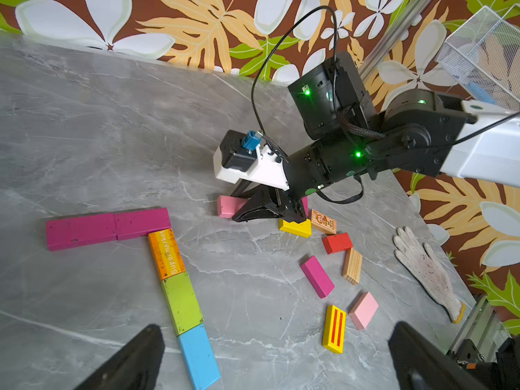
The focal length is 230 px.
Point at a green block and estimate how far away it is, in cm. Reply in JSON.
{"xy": [182, 303], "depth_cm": 27.4}
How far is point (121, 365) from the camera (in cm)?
7.2
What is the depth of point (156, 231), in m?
0.299
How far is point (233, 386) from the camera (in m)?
0.273
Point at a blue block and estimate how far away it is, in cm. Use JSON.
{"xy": [198, 357], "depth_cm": 25.8}
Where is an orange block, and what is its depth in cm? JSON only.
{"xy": [166, 253], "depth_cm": 29.0}
